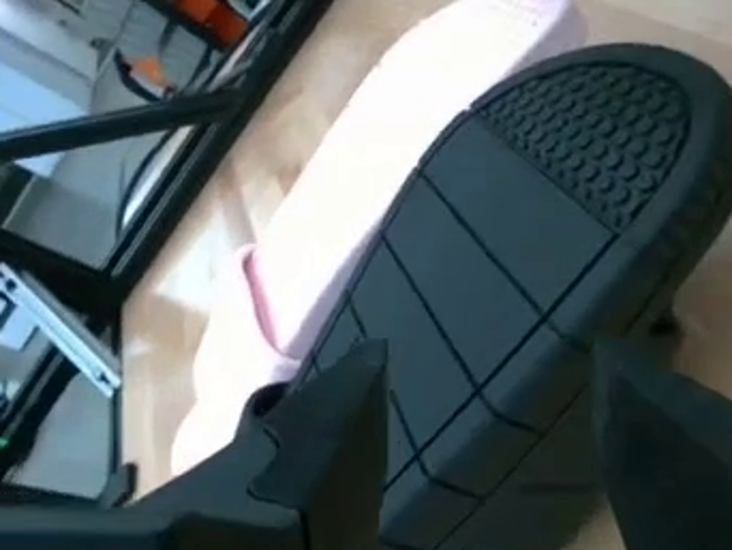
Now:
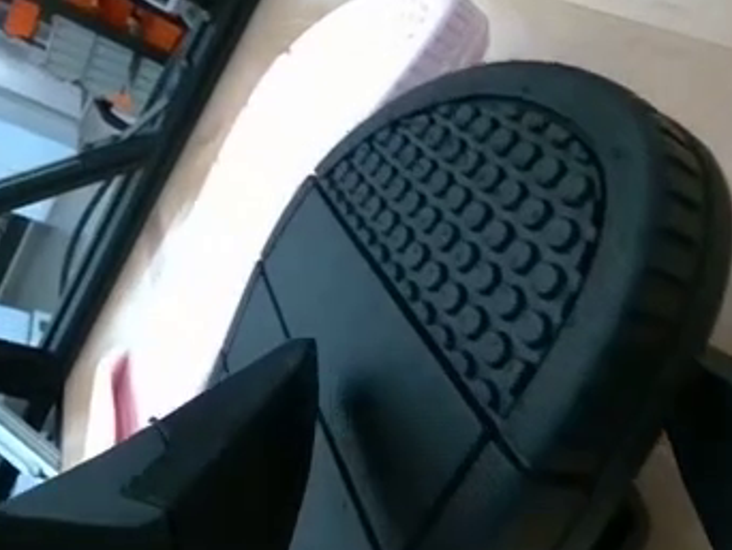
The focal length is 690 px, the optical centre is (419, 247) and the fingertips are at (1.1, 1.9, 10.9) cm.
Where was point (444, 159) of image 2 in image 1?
[581, 98]
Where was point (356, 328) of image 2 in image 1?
[512, 199]
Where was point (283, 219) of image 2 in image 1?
[441, 137]
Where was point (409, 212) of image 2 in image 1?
[556, 129]
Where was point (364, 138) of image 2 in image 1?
[515, 85]
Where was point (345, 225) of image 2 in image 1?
[502, 139]
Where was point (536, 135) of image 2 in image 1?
[652, 84]
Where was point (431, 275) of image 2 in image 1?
[574, 163]
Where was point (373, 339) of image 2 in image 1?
[532, 198]
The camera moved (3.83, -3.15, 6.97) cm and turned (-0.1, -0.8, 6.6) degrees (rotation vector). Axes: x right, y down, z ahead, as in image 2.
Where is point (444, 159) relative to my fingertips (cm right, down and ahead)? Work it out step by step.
Same point in image 1: (581, 98)
Lens distortion: small
With the camera's turn undone = (581, 98) rotated by (0.1, 0.8, -6.6) degrees = (573, 78)
Parallax in x = 573 − 444 = 129 px
Pixels from centre = 573 − 419 = 154 px
Depth = (focal length × move right − pixels from centre × move ahead) / parallax = (690 × 3.83 − 154 × 6.97) / 129 = (2642.7 − 1073.38) / 129 = 1569.32 / 129 = 12.2 cm
Right of the camera = (x − centre x) × depth / focal length = (444 − 419) × 12.2 / 690 = 0.4 cm
Down from the camera = (y − centre y) × depth / focal length = (159 − 247) × 12.2 / 690 = -1.6 cm
Offset = (right, down, depth) − fingertips = (0.4, -1.6, 12.2) − (1.1, 1.9, 10.9) = (-0.7, -3.5, 1.3) cm
Would the fingertips close on that exact spot? no
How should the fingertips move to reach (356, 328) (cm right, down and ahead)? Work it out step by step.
Same point in image 1: (512, 199)
Lens distortion: small
With the camera's turn undone = (512, 199) rotated by (0.1, 0.8, -6.6) degrees = (516, 187)
Parallax in x = 516 − 356 = 160 px
Pixels from centre = 516 − 419 = 97 px
Depth = (focal length × move right − pixels from centre × move ahead) / parallax = (690 × 3.83 − 97 × 6.97) / 160 = (2642.7 − 676.09) / 160 = 1966.61 / 160 = 12.3 cm
Right of the camera = (x − centre x) × depth / focal length = (356 − 419) × 12.3 / 690 = -1.1 cm
Down from the camera = (y − centre y) × depth / focal length = (328 − 247) × 12.3 / 690 = 1.4 cm
Offset = (right, down, depth) − fingertips = (-1.1, 1.4, 12.3) − (1.1, 1.9, 10.9) = (-2.2, -0.5, 1.4) cm
Would the fingertips close on that exact spot? maybe
